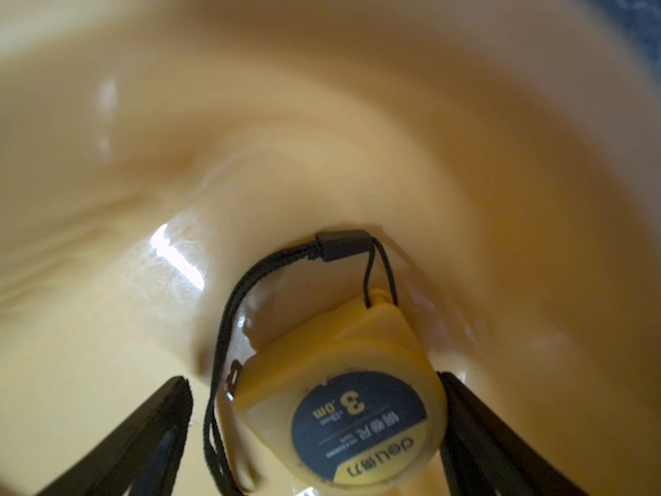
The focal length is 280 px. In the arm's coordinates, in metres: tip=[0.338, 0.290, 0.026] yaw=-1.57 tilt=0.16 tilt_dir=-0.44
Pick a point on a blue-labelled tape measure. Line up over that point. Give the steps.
Blue-labelled tape measure: pixel (346, 407)
Going straight down, the gripper lands at: (311, 399)
Error right in the image: about 0.009 m
Error up in the image: about 0.010 m, ignoring height (the point only appears below the landing spot because of the viewpoint)
Image right, in the arm's axes = (cos(yaw), sin(yaw)) = (cos(-1.57), sin(-1.57)) = (0.001, -1.000)
Image up, in the arm's axes = (-sin(yaw), cos(yaw)) = (1.000, 0.001)
Move = error right * image right + error up * image up = 0.009 * (0.001, -1.000) + 0.010 * (1.000, 0.001) = (0.010, -0.009) m
New position = tip + move = (0.338, 0.290) + (0.010, -0.009) = (0.348, 0.281) m
Length of the move = sqrt(0.010^2 + (-0.009)^2) = 0.013 m
Already lined up (within 0.02 m)? 0.013 < 0.02, so yes
